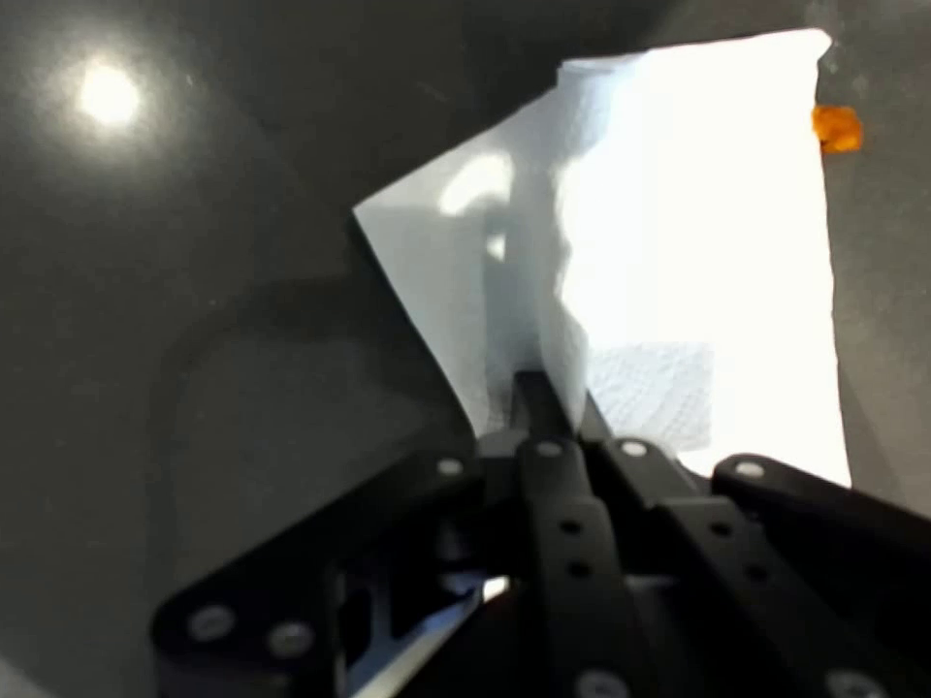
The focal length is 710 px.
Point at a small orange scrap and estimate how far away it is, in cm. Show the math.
Pixel: (841, 131)
Edge pixels: (835, 106), (840, 153)
Size in pixels = √((840 - 835)² + (153 - 106)²) = 47 px
Actual size ≈ 1.1 cm
Depth = focal length × actual size / size in pixels = 710 × 1.1 / 47 = 16.6 cm
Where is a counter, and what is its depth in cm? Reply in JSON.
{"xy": [48, 407], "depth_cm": 16.0}
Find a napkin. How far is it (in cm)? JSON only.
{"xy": [735, 233], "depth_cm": 16.3}
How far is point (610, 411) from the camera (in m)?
0.171
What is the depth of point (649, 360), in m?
0.168
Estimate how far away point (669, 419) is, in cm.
17.1
